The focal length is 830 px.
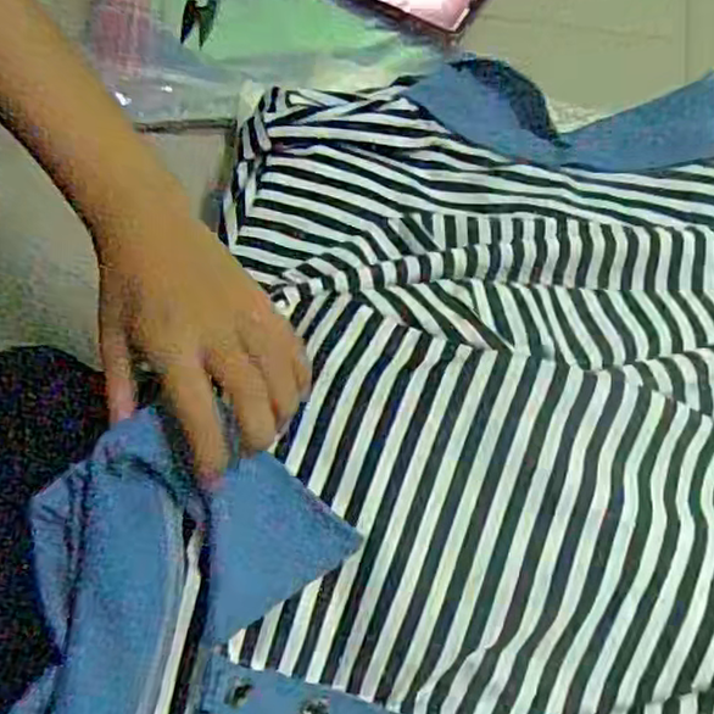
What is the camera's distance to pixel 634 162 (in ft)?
1.72

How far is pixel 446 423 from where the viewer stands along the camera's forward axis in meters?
0.39

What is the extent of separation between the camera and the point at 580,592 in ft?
1.23

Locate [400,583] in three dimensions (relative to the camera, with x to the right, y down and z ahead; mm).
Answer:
(19, 102, 378)

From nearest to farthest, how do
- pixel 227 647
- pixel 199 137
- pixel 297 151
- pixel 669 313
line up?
pixel 227 647 → pixel 669 313 → pixel 297 151 → pixel 199 137

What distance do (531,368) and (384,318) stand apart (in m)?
0.07

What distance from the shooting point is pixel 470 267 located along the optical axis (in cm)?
44.6

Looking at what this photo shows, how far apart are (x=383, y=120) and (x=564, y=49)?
0.79 meters

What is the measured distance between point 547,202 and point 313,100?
16.3 centimetres

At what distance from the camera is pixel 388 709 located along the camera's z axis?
369mm

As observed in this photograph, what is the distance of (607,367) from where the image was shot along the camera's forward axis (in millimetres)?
418

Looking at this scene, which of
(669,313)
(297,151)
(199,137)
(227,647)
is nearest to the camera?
(227,647)

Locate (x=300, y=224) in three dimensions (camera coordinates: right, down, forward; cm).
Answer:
(-3.5, -8.1, 50.3)

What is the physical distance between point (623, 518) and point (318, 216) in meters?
0.25

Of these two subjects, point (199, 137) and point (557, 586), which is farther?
point (199, 137)

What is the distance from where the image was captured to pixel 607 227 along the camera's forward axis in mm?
502

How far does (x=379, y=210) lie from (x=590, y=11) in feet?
2.64

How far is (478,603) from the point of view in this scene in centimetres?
37.8

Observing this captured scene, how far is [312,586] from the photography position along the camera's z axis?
372mm

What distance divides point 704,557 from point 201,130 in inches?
17.43

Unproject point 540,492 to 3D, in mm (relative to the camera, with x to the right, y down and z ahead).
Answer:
(84, 62, 384)

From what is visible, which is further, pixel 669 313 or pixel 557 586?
pixel 669 313

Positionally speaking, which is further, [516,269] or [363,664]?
[516,269]
